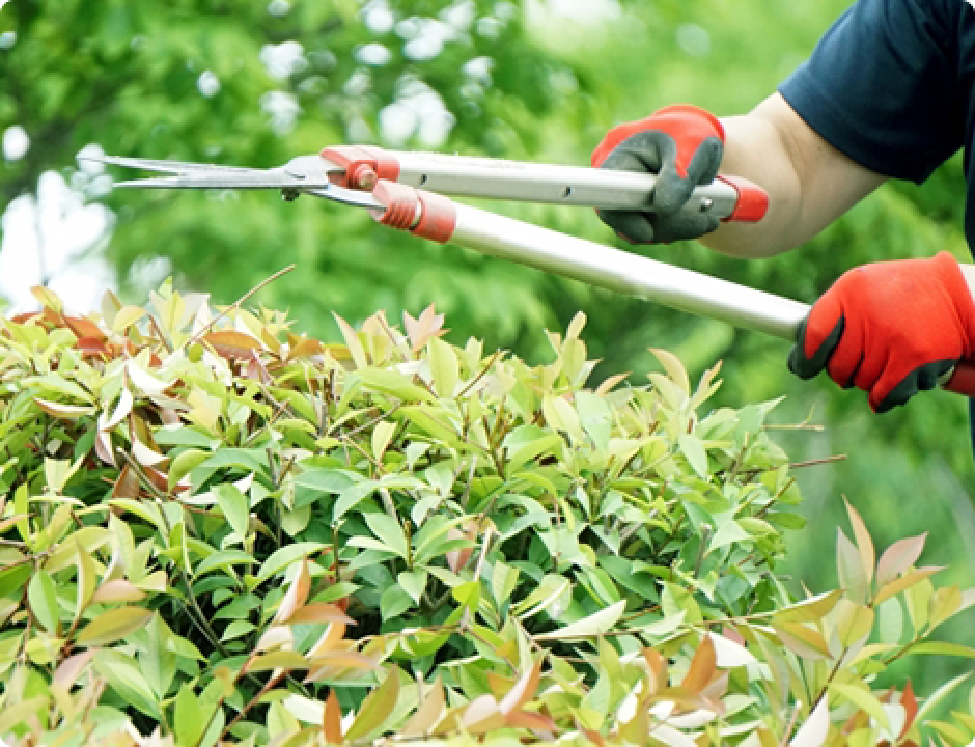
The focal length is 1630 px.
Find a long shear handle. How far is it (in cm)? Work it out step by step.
Location: (538, 183)
Edges: (322, 154), (766, 204)
Size in the image = sqrt((766 - 322)^2 + (204 - 154)^2) = 447 px
True size ≈ 31.5 cm
Distance = focal length * true size / size in the image = 1630 * 31.5 / 447 = 114.9 cm
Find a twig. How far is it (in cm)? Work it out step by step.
Location: (237, 303)
Edges: (181, 347), (291, 264)
Size in the image = sqrt((291 - 181)^2 + (347 - 264)^2) = 138 px
True size ≈ 8.2 cm
Distance = focal length * true size / size in the image = 1630 * 8.2 / 138 = 96.9 cm
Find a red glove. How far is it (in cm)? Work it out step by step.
Location: (673, 164)
Edges: (648, 241), (681, 104)
Size in the image = sqrt((681 - 648)^2 + (241 - 104)^2) = 141 px
True size ≈ 11.2 cm
Distance = focal length * true size / size in the image = 1630 * 11.2 / 141 = 129.5 cm
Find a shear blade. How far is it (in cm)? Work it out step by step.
Location: (245, 177)
Edges: (84, 156), (384, 206)
Size in the image = sqrt((384 - 84)^2 + (206 - 156)^2) = 304 px
True size ≈ 19.3 cm
Distance = focal length * true size / size in the image = 1630 * 19.3 / 304 = 103.5 cm
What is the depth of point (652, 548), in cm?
88.4
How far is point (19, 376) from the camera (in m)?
0.914
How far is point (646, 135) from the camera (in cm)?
132.8
